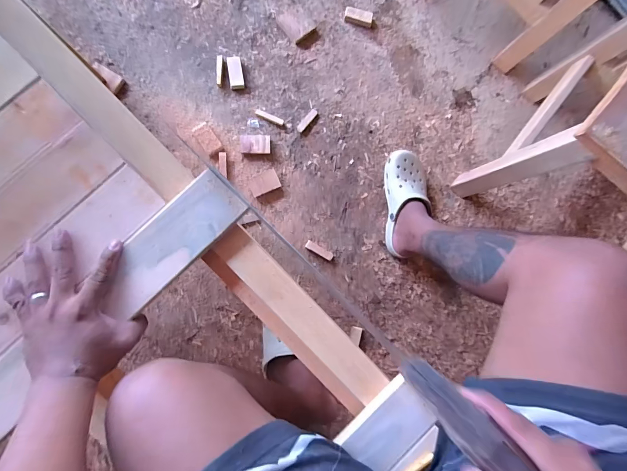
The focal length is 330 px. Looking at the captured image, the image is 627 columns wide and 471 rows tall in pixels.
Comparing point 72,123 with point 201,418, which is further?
point 72,123

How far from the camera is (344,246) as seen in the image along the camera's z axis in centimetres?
86.3

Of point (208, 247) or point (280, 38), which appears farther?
point (280, 38)

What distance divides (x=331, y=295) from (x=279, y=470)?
1.697 ft

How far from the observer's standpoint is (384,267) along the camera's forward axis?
0.874 m

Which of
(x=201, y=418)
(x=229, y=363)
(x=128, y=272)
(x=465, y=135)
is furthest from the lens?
(x=465, y=135)

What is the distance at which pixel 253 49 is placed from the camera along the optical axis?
872 millimetres

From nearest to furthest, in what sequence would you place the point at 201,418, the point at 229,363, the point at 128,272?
the point at 201,418 → the point at 128,272 → the point at 229,363

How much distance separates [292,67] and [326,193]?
355 mm

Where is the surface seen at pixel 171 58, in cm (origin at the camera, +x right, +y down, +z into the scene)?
(-37.0, -46.1, 85.1)

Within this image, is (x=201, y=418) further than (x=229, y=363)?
No

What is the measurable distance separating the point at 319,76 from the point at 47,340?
82.6 centimetres

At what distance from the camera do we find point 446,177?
0.913m

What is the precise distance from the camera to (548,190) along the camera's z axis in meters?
0.950

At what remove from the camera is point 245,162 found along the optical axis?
0.844m

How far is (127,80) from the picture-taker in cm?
83.6

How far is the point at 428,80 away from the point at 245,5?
54.2 centimetres

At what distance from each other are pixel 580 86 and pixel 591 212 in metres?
0.372

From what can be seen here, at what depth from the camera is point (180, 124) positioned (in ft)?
2.736

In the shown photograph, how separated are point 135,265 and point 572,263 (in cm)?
52.4

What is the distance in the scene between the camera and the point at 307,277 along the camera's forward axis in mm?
841

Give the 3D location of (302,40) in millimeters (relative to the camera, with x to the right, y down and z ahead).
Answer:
(-30, -527, 886)

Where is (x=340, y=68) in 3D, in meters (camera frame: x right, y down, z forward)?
(0.075, -0.459, 0.900)
